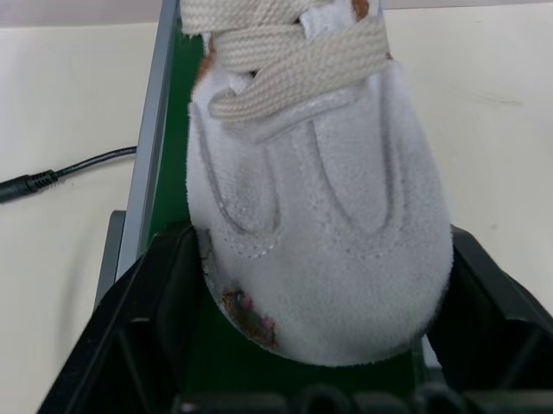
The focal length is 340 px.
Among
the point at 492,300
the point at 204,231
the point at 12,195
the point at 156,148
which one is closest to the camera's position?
the point at 492,300

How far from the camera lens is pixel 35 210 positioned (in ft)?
0.65

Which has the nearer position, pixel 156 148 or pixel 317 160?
pixel 317 160

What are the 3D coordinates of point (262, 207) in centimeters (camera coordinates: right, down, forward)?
(-0.3, 0.0, 7.3)

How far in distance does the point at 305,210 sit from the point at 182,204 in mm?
47

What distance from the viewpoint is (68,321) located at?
0.566ft

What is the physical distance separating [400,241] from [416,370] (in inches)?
1.56

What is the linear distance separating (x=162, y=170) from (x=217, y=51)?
4.5cm

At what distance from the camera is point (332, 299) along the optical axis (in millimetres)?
65

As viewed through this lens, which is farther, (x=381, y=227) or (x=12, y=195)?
(x=12, y=195)

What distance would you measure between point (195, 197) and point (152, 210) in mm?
26

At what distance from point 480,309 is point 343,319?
0.99 inches

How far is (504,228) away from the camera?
0.17 m

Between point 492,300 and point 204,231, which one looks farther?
point 204,231

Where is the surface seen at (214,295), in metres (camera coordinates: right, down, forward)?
(-0.015, 0.021, 0.081)

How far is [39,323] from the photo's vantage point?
174 mm

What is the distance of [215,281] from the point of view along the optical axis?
0.08 metres

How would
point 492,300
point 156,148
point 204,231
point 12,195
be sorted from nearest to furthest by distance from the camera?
point 492,300
point 204,231
point 156,148
point 12,195

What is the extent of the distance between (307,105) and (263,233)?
1.08 inches

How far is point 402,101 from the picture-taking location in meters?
0.07

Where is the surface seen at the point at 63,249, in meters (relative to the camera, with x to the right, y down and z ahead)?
(-0.119, 0.023, 0.188)

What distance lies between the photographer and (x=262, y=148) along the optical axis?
0.07 metres

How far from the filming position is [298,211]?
69 millimetres
